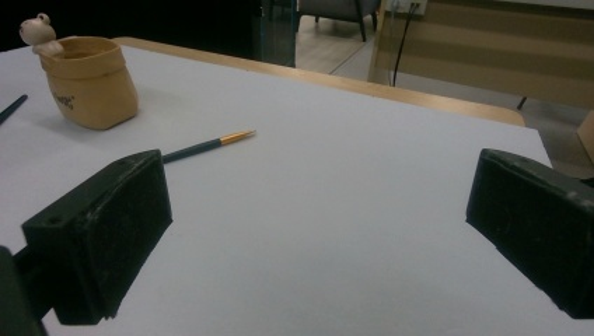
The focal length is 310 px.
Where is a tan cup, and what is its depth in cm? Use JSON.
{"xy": [88, 80], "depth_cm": 29.4}
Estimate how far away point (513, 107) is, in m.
1.990
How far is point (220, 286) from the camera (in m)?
0.187
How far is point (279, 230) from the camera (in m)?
0.224
